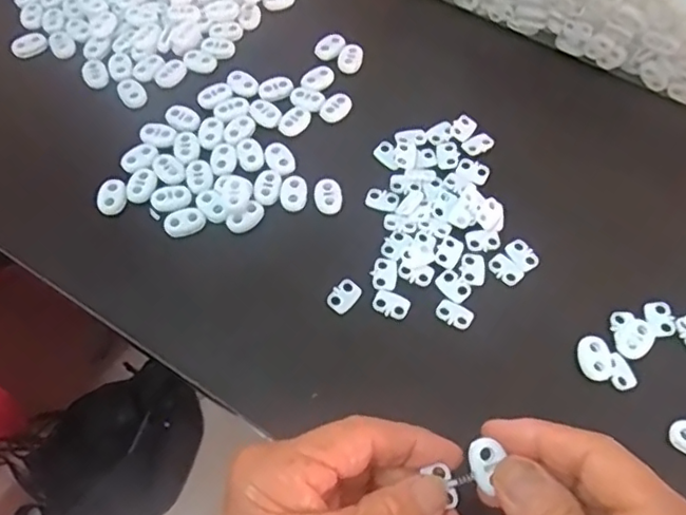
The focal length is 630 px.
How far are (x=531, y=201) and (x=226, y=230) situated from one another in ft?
0.575

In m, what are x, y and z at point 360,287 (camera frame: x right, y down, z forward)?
(0.009, 0.016, 0.335)

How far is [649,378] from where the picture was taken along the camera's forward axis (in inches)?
12.29

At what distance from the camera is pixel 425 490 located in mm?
245

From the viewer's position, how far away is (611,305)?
0.329 m

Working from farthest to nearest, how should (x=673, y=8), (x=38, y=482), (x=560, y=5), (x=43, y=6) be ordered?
1. (x=38, y=482)
2. (x=43, y=6)
3. (x=560, y=5)
4. (x=673, y=8)

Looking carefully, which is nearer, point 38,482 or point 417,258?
point 417,258

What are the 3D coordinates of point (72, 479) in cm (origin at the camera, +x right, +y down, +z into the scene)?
(-43.0, 35.3, 100.3)

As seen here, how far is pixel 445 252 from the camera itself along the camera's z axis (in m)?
0.345

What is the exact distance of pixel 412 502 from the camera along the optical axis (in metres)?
0.239

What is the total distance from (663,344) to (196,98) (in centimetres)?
30.2

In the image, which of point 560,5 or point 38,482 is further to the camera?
point 38,482

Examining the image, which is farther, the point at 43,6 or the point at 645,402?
the point at 43,6

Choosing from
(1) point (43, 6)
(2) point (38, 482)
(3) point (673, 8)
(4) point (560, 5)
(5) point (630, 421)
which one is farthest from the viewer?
(2) point (38, 482)

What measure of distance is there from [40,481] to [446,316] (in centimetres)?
92.3

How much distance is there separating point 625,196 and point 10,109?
485mm

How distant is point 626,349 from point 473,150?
5.61 inches

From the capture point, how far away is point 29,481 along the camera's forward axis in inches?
39.48

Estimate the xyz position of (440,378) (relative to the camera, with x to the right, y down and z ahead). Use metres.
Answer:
(0.049, 0.060, 0.315)

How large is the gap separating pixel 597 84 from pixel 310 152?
0.197 m

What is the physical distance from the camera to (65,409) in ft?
3.428

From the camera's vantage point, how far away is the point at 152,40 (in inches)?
16.36

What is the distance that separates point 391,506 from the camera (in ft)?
0.757
